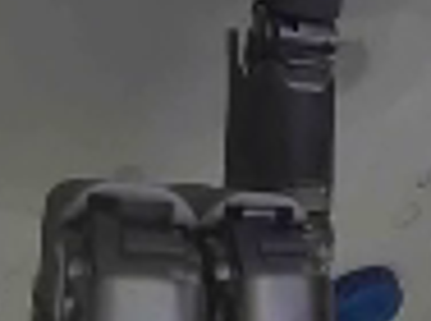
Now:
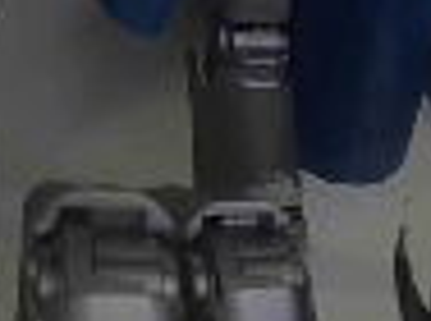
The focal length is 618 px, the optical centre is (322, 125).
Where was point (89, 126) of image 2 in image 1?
out of view
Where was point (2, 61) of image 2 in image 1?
out of view
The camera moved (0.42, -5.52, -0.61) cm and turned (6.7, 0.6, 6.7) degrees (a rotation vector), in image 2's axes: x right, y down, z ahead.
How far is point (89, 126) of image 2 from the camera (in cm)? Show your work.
Same point in image 1: out of view, so can't triangulate
Depth ≈ 12.7 cm
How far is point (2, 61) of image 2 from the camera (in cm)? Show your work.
Same point in image 1: out of view, so can't triangulate
Depth ≈ 11.0 cm
